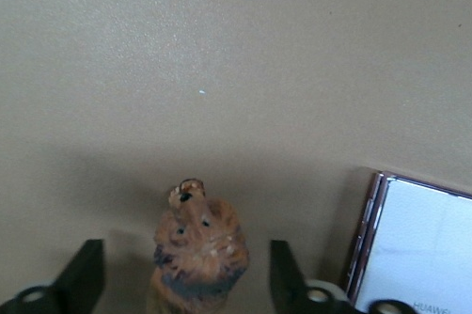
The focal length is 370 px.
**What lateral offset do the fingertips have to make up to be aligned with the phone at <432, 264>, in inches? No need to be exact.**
Right by 5 inches

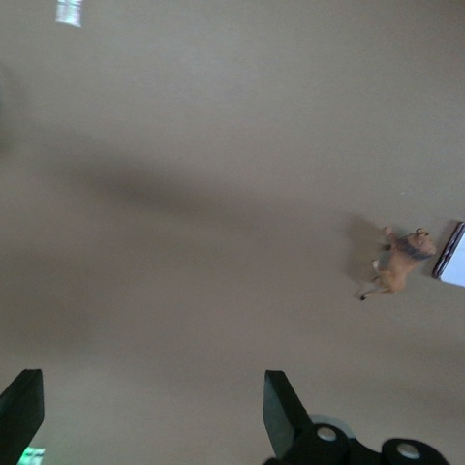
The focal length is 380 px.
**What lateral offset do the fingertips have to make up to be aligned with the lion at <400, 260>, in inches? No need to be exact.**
Right by 12 inches

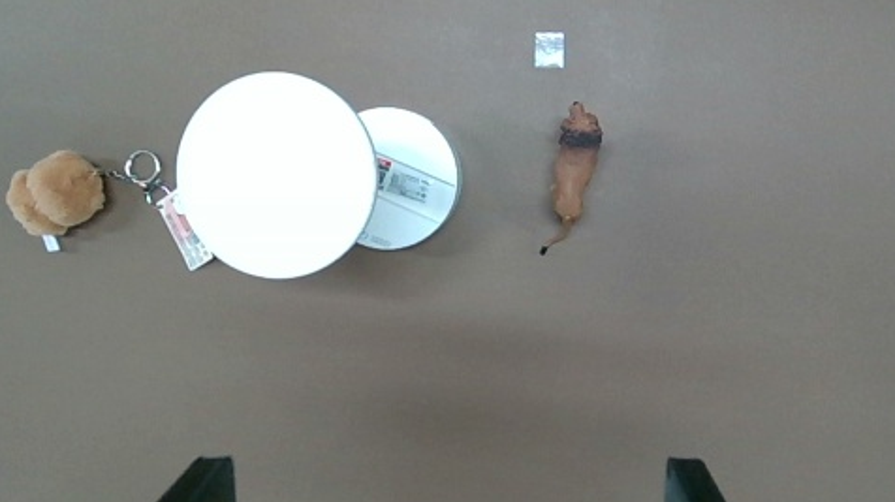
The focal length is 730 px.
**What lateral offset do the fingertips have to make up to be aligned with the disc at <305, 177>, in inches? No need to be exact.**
Left by 4 inches

